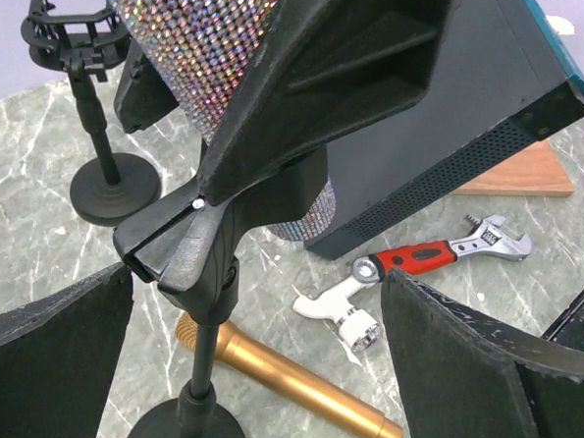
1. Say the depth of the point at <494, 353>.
Roughly 7.7 cm
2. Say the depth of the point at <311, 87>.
Roughly 11.7 cm
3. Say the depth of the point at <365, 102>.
Roughly 13.4 cm
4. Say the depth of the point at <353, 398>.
Roughly 39.2 cm
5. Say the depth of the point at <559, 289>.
Roughly 52.6 cm
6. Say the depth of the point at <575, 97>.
Roughly 30.2 cm
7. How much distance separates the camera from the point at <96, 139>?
Roughly 45.2 cm
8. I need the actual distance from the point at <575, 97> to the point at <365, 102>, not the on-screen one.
Roughly 24.6 cm
